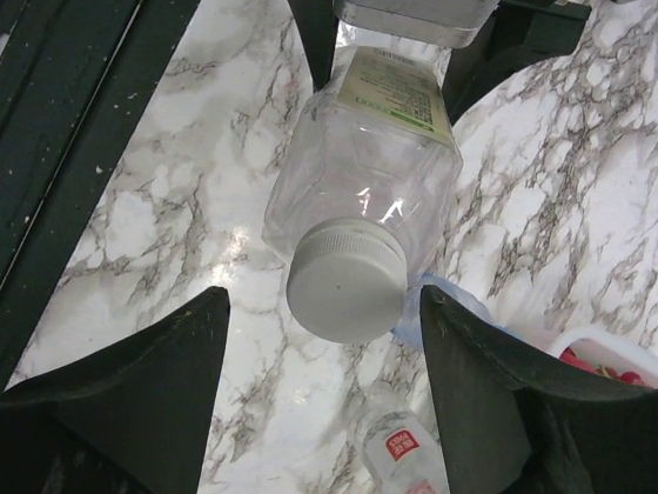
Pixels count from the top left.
- The spot at [131, 51] — depth?
- About 14.0 inches
- Which is farther out, the spot at [442, 31] or the spot at [61, 328]?
- The spot at [61, 328]
- Does the gap between the lens and the spot at [460, 240] exceed 10 inches?
- Yes
- Give me the depth of the spot at [471, 79].
- About 8.5 inches
- Please identify which of the spot at [266, 458] and the spot at [108, 55] is nearest the camera.
- The spot at [108, 55]
- What is the distance between the spot at [131, 51] and the spot at [442, 31], measured point to point?
- About 12.3 inches
